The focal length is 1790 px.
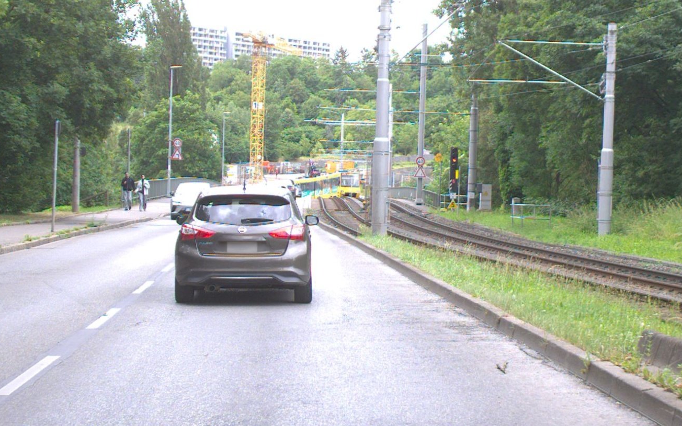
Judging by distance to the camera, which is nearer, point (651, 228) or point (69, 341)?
point (69, 341)

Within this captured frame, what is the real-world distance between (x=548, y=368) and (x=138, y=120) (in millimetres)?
47277

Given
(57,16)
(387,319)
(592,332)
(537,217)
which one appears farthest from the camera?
(537,217)

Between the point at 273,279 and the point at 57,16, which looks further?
the point at 57,16

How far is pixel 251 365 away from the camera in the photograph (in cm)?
1580

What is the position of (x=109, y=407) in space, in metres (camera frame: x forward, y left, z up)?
(12.68, 1.64, -1.37)

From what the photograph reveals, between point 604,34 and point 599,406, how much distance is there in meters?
51.4

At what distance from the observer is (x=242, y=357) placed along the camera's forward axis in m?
16.5

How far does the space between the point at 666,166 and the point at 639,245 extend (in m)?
19.4

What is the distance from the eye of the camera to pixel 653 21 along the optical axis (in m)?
60.6

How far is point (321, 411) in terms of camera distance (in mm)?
12650

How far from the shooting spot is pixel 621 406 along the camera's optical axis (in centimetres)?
1301

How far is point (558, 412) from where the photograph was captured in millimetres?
12727

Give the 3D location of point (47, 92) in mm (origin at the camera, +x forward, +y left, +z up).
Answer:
(56598, 9287, 3792)

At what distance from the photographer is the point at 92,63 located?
58801 millimetres

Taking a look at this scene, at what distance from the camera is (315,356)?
654 inches

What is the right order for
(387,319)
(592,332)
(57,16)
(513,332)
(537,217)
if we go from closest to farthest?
1. (592,332)
2. (513,332)
3. (387,319)
4. (57,16)
5. (537,217)

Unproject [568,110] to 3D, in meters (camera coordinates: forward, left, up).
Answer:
(77.42, -9.81, 4.41)

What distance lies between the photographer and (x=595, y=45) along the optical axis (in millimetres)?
63275

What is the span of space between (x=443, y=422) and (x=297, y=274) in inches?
391

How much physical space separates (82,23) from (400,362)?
42029 mm

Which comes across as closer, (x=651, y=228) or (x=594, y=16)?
(x=651, y=228)

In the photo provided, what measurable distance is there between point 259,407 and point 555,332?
5.76m
